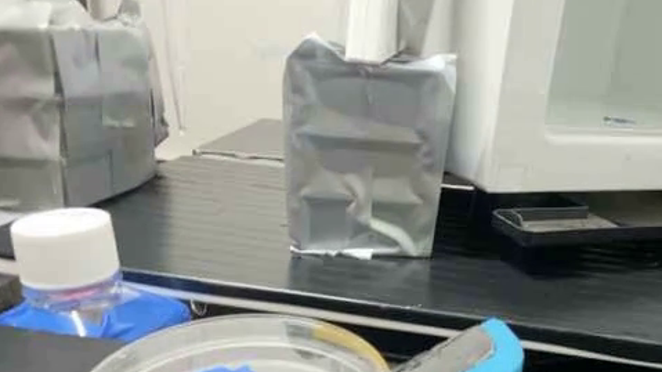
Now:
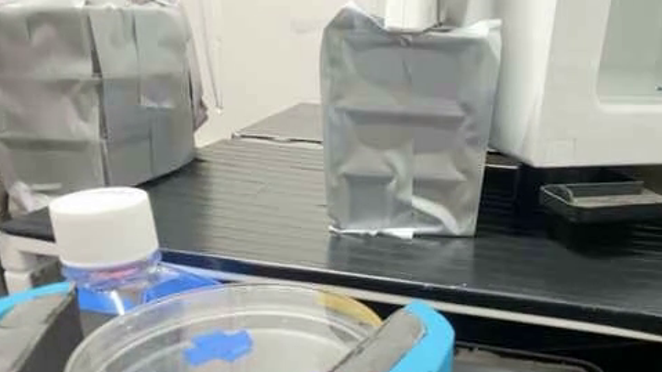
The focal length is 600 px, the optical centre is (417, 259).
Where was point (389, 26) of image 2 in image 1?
[349, 58]
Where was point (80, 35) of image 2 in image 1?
[43, 55]
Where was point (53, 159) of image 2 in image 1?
[10, 176]
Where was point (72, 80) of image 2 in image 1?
[33, 99]
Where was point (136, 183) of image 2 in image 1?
[95, 200]
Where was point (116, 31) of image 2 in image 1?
[79, 51]
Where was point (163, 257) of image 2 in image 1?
[124, 277]
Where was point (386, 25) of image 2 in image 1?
[347, 56]
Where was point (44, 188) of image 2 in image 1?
[2, 205]
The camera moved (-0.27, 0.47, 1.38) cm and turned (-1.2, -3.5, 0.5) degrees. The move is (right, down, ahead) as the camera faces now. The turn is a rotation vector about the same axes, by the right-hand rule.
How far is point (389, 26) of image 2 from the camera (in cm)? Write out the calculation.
In image 1: (349, 58)
Lens distortion: small
Without the rotation = (349, 58) rotated by (1.2, 3.5, -0.5) degrees = (384, 45)
Shift in y = 45 − 26 = 19 px
Pixels from centre = 45 − 259 = -214 px
Depth = (focal length × move down − pixels from centre × move ahead) ÷ shift = (600 × 0.47 − (-214) × 1.38) ÷ 19 = (282 − (-295.32)) ÷ 19 = 577.32 ÷ 19 = 30.4 cm
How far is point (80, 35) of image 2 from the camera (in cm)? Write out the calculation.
In image 1: (43, 55)
Lens distortion: small
Without the rotation = (43, 55) rotated by (1.2, 3.5, -0.5) degrees = (88, 51)
Shift in y = 51 − 35 = 16 px
Pixels from centre = 51 − 259 = -208 px
Depth = (focal length × move down − pixels from centre × move ahead) ÷ shift = (600 × 0.47 − (-208) × 1.38) ÷ 16 = (282 − (-287.04)) ÷ 16 = 569.04 ÷ 16 = 35.6 cm
